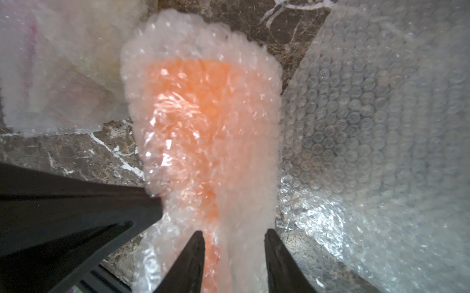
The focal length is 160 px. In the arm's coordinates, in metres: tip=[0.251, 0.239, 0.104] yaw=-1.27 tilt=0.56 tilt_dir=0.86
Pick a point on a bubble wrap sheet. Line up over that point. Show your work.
Bubble wrap sheet: at (64, 39)
Going straight down, the gripper lands at: (260, 196)
Error right in the image ≈ -0.135 m
Error up in the image ≈ 0.127 m
Image right, in the arm's axes = (cos(yaw), sin(yaw)) = (cos(-1.27), sin(-1.27)) = (0.296, -0.955)
Image up, in the arm's axes = (-sin(yaw), cos(yaw)) = (0.955, 0.296)
Move = error right * image right + error up * image up = -0.135 * (0.296, -0.955) + 0.127 * (0.955, 0.296) = (0.081, 0.167) m
New position = tip + move = (0.251, 0.239) + (0.081, 0.167) = (0.332, 0.406) m
Distance to move = sqrt(0.081^2 + 0.167^2) = 0.186 m
Already lined up (within 0.02 m)? 0.186 >= 0.02, so no
